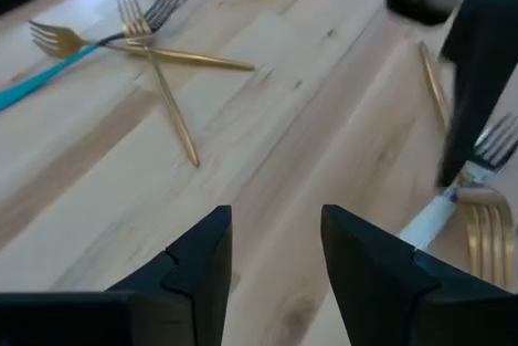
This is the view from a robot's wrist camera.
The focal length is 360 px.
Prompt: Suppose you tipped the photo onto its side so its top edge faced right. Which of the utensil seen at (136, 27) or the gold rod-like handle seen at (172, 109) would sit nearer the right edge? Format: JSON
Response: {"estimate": "the utensil"}

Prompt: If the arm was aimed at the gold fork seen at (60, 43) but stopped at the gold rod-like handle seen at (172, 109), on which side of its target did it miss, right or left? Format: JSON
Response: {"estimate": "right"}

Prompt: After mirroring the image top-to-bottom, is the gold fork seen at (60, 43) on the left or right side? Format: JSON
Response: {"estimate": "left"}

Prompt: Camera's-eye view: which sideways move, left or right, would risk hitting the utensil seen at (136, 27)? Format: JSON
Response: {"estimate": "left"}

